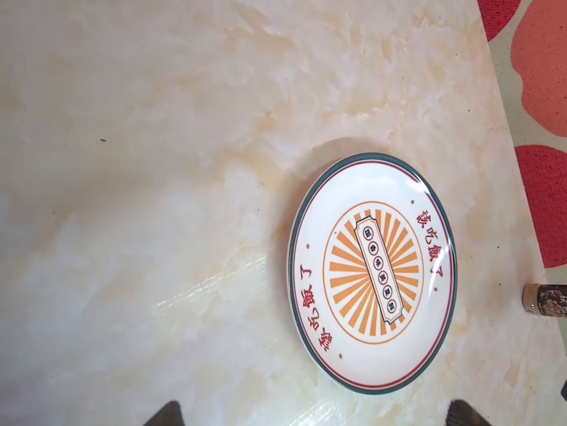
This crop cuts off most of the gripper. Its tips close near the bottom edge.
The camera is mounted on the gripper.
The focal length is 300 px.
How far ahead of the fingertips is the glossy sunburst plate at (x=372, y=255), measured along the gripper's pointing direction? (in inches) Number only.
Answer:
6.3
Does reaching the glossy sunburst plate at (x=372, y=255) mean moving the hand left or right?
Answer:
right
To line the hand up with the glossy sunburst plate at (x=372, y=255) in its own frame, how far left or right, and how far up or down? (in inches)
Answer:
2.0 right; 1.4 down
